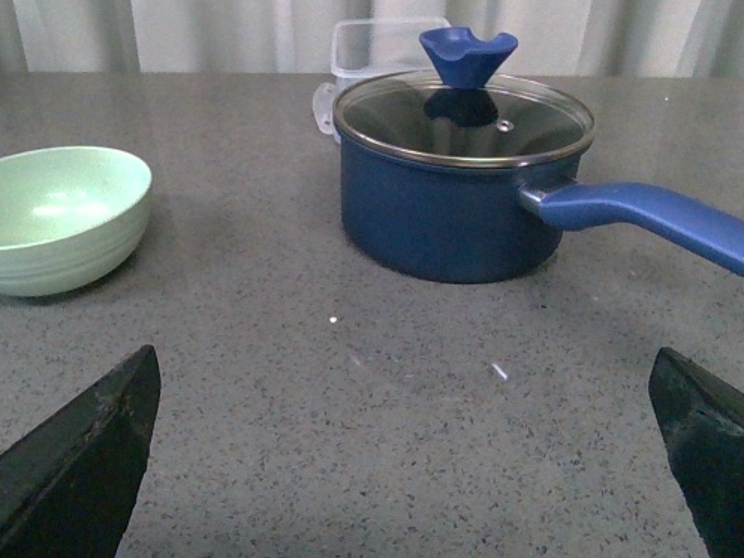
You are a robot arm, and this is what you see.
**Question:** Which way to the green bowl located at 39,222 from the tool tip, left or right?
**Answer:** Left

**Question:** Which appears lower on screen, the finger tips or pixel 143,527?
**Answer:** Pixel 143,527

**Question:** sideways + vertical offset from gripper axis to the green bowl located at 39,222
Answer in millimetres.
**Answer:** Left 225 millimetres, down 136 millimetres

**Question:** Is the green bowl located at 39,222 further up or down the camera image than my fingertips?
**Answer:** Up

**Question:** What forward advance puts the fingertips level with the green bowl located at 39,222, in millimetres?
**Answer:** 288 millimetres

